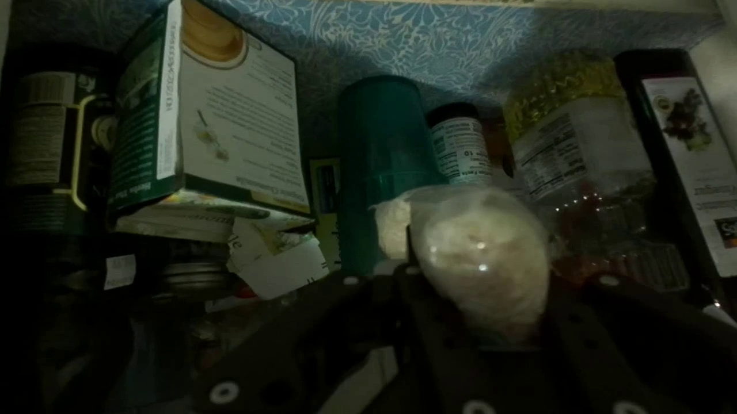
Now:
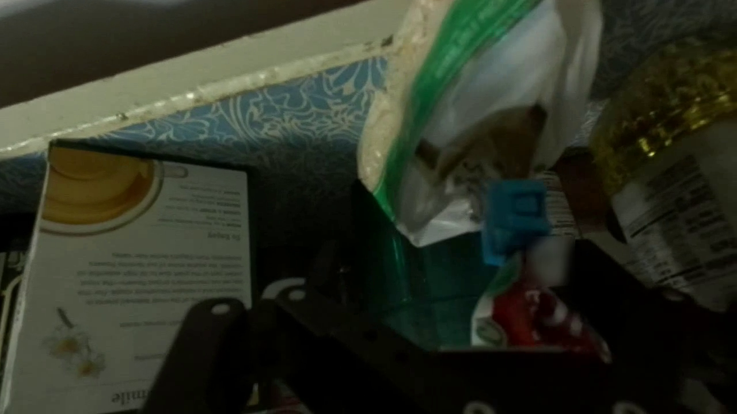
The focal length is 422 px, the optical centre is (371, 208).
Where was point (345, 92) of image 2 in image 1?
[394, 21]
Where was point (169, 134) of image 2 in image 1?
[265, 13]
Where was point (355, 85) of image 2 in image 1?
[402, 19]
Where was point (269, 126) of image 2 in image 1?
[332, 30]
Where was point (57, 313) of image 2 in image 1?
[197, 112]
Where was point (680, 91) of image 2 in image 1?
[567, 78]
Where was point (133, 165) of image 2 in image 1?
[231, 29]
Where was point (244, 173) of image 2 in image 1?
[293, 63]
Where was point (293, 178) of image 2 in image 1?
[314, 80]
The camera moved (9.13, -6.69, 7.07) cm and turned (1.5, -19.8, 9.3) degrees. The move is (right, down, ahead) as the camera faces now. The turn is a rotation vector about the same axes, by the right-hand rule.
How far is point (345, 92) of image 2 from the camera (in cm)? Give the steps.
In image 1: (394, 21)
Lens distortion: small
With the camera's turn undone = (394, 21) rotated by (-1.5, 19.8, -9.3) degrees = (514, 8)
Disparity in x = 514 - 345 = 169 px
Pixels from centre = 514 - 371 = 143 px
Depth = (focal length × move right - pixels from centre × move ahead) / disparity = (422 × 9.13 - 143 × 7.07) / 169 = (3852.86 - 1011.01) / 169 = 2841.85 / 169 = 16.8 cm
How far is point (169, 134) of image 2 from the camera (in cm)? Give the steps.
In image 1: (265, 13)
Lens distortion: small
With the camera's turn undone = (265, 13) rotated by (-1.5, 19.8, -9.3) degrees = (385, 40)
Disparity in x = 385 - 169 = 216 px
Pixels from centre = 385 - 371 = 14 px
Depth = (focal length × move right - pixels from centre × move ahead) / disparity = (422 × 9.13 - 14 × 7.07) / 216 = (3852.86 - 98.98) / 216 = 3753.88 / 216 = 17.4 cm
